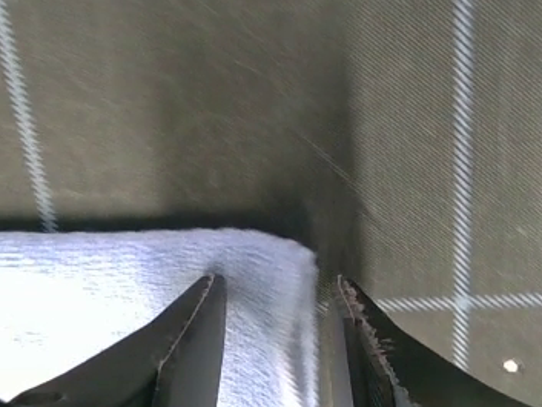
> Camera distance of the spot at <128, 380>?
Depth: 8 centimeters.
> Tell me how far into the scene the spot at <521, 105> sits, measured from the camera.
Close to 13 centimeters.
> Could you work out the distance between the spot at <521, 105> and the spot at <118, 263>?
About 10 centimeters.
> Give me the direct distance from the spot at <88, 370> to the spot at <200, 19>.
It comes to 8 centimeters.
> Distance from camera: which is greater, the spot at <172, 380> or the spot at <200, 19>?
The spot at <200, 19> is further away.
